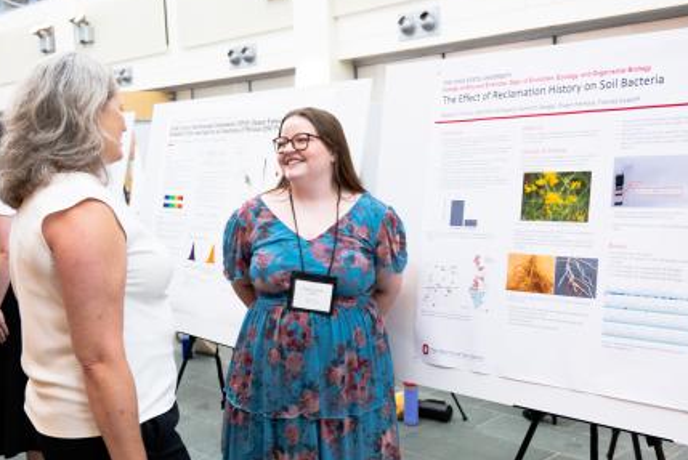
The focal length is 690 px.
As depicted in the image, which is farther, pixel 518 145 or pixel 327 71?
pixel 327 71

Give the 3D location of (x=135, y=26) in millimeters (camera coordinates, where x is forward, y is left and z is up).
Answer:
(8324, 2480, 2425)

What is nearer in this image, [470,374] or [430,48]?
[470,374]

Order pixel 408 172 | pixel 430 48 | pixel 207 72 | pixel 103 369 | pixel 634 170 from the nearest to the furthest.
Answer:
pixel 103 369
pixel 634 170
pixel 408 172
pixel 430 48
pixel 207 72

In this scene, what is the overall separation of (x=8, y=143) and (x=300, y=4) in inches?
219

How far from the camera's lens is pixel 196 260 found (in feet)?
10.3

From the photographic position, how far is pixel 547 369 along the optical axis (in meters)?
1.83

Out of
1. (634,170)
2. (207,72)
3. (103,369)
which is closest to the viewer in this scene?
(103,369)

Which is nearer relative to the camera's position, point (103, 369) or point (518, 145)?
point (103, 369)

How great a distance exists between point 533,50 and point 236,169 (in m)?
1.53

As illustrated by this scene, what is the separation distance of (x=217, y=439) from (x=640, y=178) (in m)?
2.79

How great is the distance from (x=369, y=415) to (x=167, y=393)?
726mm

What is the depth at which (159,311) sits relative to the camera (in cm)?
139

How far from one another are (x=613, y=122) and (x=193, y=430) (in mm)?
2986

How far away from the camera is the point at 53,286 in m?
1.25

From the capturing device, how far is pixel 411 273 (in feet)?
7.09

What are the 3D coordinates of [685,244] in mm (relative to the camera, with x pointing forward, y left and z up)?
(1621, -823, -35)

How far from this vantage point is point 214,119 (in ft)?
10.5

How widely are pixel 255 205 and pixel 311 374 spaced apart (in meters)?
0.54

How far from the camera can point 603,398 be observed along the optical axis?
174 cm

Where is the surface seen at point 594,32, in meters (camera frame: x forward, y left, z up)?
(4.94, -1.82, 1.43)

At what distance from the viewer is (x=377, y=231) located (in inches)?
78.9

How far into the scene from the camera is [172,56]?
26.3 ft
